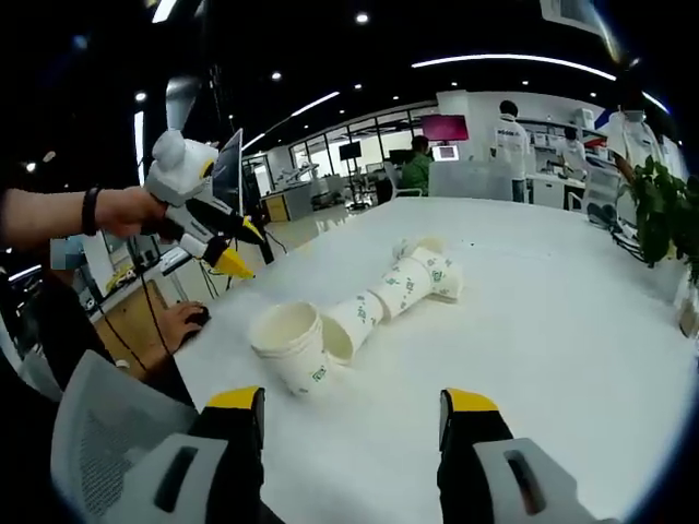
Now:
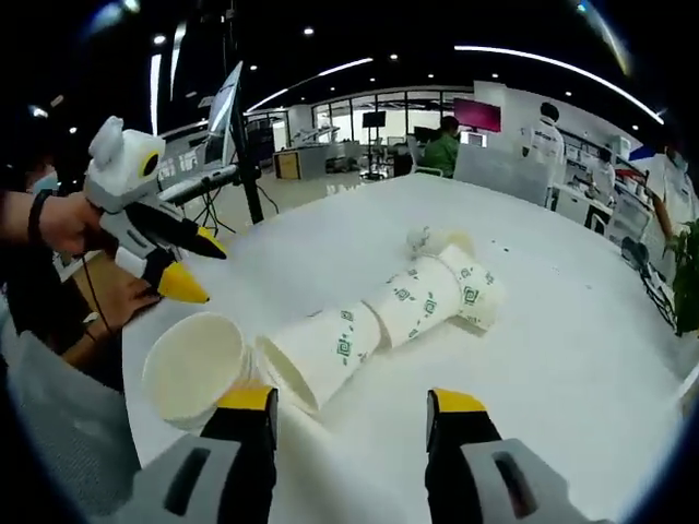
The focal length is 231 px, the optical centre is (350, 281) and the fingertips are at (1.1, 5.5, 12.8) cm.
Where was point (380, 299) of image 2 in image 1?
[378, 287]
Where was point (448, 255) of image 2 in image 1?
[417, 254]
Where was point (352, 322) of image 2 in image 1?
[364, 301]
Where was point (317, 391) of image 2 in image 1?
[353, 341]
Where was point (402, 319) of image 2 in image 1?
[394, 296]
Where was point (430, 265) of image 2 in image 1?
[407, 262]
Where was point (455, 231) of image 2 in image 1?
[426, 238]
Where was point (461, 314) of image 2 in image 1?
[435, 291]
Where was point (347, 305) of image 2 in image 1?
[358, 293]
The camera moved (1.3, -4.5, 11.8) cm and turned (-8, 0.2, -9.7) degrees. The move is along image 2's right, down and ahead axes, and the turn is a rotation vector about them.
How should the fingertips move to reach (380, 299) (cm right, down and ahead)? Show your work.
Match in image 1: (378, 287)
Lens distortion: small
Without the rotation = (378, 287) rotated by (8, -0.2, 9.7) degrees = (379, 259)
Parallax in y = 259 - 299 = -40 px
Pixels from centre = 259 - 281 = -22 px
Depth = (focal length * move down - pixels from centre * move ahead) / parallax = (231 * (-4.5) - (-22) * 11.8) / (-40) = (-1039.5 - (-259.6)) / (-40) = -779.9 / (-40) = 19.5 cm
Right of the camera = (x - centre x) * depth / focal length = (380 - 350) * 19.5 / 231 = 2.5 cm
Down from the camera = (y - centre y) * depth / focal length = (299 - 281) * 19.5 / 231 = 1.5 cm
From the fingertips = (right, down, depth) - fingertips = (2.5, 1.5, 19.5) - (1.1, 5.5, 12.8) = (1.4, -4.0, 6.7) cm
If I closed now, would that point be between the fingertips? no
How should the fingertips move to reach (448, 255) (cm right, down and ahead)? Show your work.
Match in image 1: (417, 254)
Lens distortion: too large to triangulate
Depth by eye ≈ 22.1 cm
Right of the camera ≈ 10.1 cm
Down from the camera ≈ -2.6 cm
From the fingertips = (right, down, depth) - fingertips = (10.1, -2.6, 22.1) - (1.1, 5.5, 12.8) = (9.0, -8.1, 9.3) cm
If I closed now, would that point be between the fingertips? no
